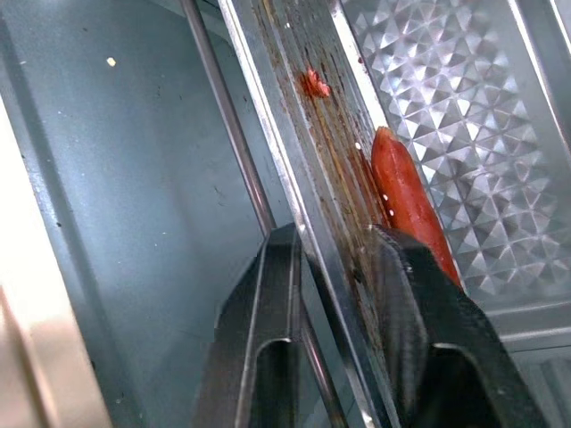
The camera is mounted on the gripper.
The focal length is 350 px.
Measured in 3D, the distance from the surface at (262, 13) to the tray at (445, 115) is 16.9 cm.
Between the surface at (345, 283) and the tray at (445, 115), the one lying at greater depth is the tray at (445, 115).
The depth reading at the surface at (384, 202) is 16.9 cm.
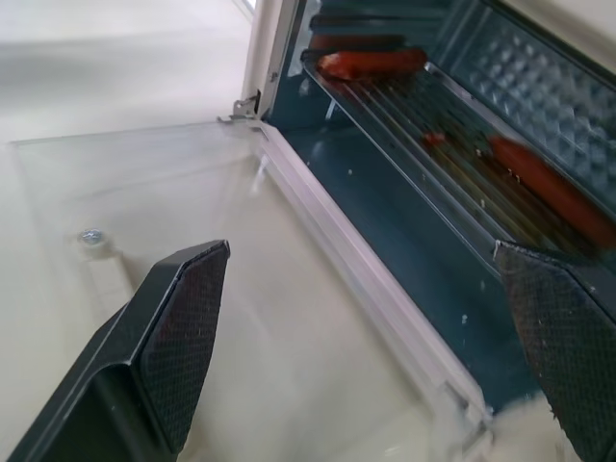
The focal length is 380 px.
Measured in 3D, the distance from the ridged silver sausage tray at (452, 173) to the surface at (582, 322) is 23.1 cm.
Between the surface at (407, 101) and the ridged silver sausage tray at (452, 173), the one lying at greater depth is the surface at (407, 101).
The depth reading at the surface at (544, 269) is 7.9 cm.
